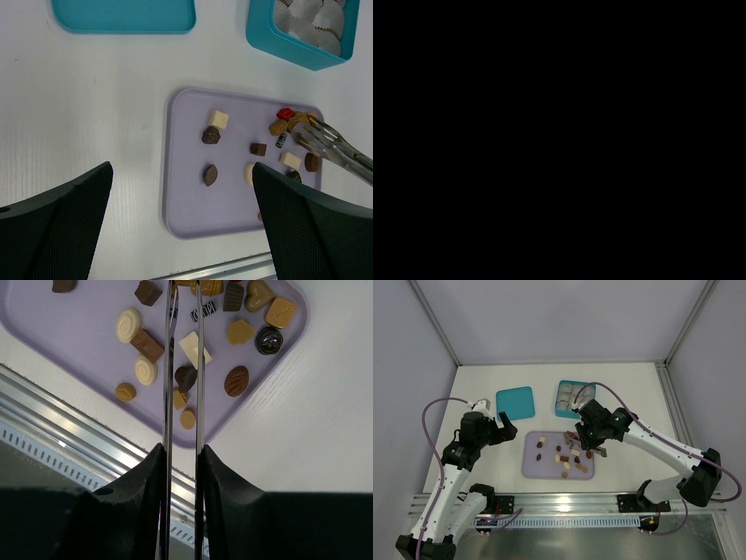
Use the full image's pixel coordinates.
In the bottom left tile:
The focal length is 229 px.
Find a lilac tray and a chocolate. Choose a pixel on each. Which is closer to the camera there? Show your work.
Lilac tray: at (70, 350), depth: about 28.3 cm
Chocolate: at (237, 380), depth: about 25.2 cm
Comparison: 25.2 < 28.3
Closer: chocolate
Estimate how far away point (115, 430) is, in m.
0.328
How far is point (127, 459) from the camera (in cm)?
34.7
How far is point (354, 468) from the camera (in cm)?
29.4
